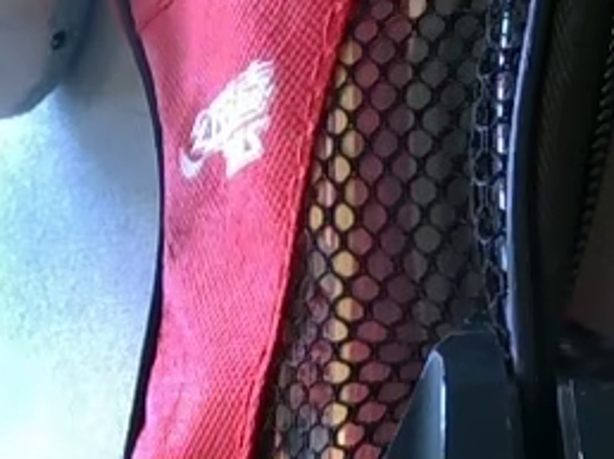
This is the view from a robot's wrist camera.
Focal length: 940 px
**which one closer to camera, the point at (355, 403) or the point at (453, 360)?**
point at (453, 360)

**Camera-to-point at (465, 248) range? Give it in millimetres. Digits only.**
125

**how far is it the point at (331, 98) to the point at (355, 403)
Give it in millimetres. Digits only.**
44

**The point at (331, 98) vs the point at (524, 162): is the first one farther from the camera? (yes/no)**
yes

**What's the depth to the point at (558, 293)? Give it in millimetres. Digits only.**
107

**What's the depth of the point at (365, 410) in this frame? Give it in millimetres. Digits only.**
129

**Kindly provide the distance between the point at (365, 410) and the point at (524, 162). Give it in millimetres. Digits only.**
42

